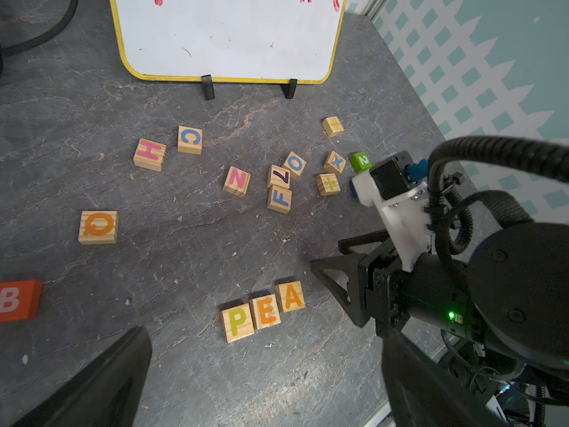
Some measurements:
Along the approach direction, how far is the whiteboard at (237, 40) past the fingertips? Measure in m. -> 0.344
Does the plus-sign block at (328, 184) lie closer than 0.2 m to the tips of the claw? -> no
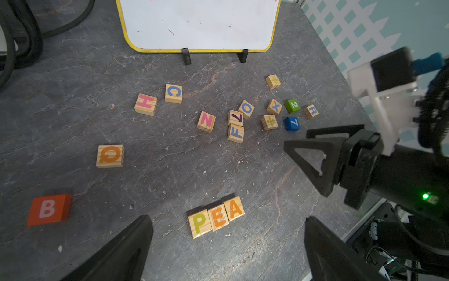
Along the approach direction, how far is the blue cube at (292, 122) past the fingertips? Measure in m. -> 0.291
Does the whiteboard at (162, 25) lie closer than 0.1 m to the tips of the claw? -> no
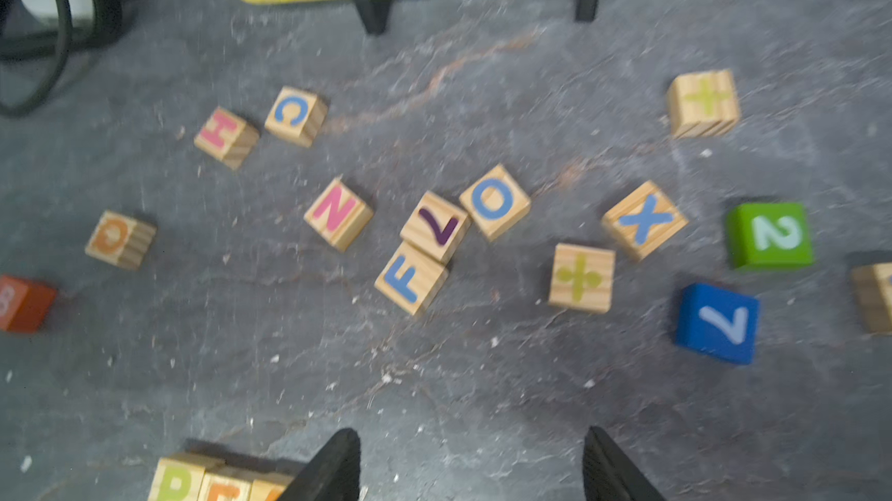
Along the approach direction, how far is the plus-sign block at (703, 102) past the fingertips? Measure in m. -> 0.151
Does the green cube at (768, 235) lie closer than 0.3 m to the tips of the claw? -> yes
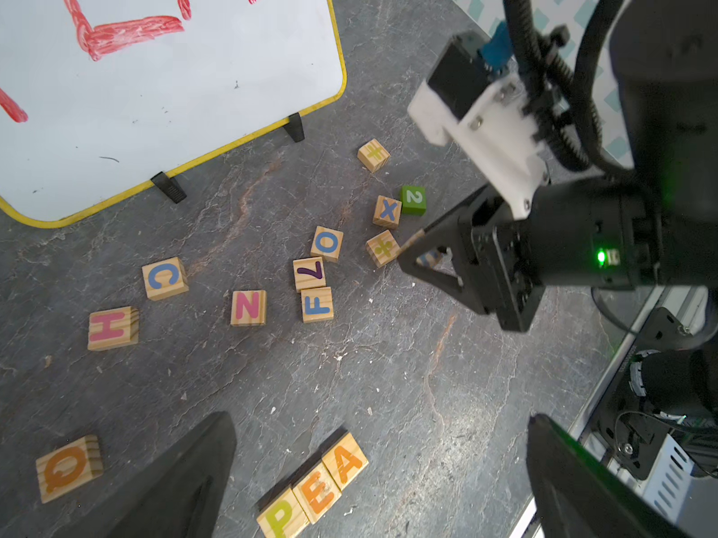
Along the approach direction, how far is the whiteboard at (201, 70) past the fingertips? Measure in m. -> 0.271
Does the plus-sign block at (372, 152) lie closer than 0.2 m to the tips of the claw? -> no
